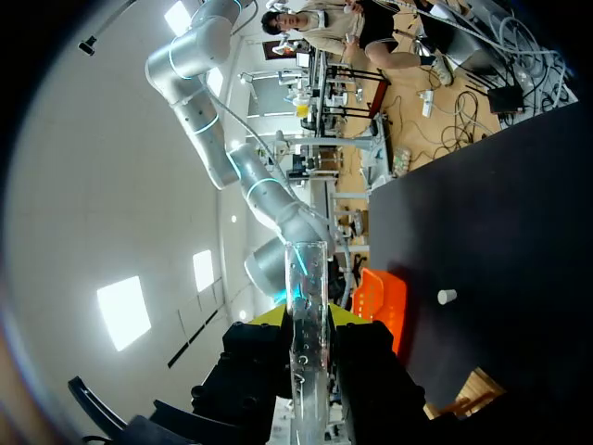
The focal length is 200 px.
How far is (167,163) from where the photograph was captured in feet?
6.270

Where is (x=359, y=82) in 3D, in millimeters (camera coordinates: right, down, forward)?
(859, -2452, 2444)

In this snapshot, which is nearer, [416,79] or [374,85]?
[416,79]

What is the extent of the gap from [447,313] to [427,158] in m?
1.423

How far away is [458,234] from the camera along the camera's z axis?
0.231m

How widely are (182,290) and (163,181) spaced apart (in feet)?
4.758

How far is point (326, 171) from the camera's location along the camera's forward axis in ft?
14.995

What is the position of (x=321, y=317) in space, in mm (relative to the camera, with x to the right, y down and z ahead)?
(9, 49, 107)

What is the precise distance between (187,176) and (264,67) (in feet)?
11.787

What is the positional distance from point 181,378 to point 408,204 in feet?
9.727

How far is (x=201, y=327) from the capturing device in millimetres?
2539

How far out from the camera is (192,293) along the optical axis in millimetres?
2463

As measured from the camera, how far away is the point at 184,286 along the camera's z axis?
2.283 m

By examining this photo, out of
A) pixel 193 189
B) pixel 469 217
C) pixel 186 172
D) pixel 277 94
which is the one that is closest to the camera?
pixel 469 217

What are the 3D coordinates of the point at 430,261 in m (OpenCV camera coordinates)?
(0.226, 0.054, 0.305)

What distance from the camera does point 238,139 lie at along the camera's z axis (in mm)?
4458

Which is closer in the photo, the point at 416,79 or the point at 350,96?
the point at 416,79

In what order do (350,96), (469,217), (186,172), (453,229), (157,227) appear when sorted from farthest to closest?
(350,96) → (186,172) → (157,227) → (453,229) → (469,217)

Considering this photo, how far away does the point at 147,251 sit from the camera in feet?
5.256

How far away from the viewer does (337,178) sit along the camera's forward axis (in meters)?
4.790

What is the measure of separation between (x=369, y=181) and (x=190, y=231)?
2567mm

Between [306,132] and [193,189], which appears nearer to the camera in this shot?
[193,189]

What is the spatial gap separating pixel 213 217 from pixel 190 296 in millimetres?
1580
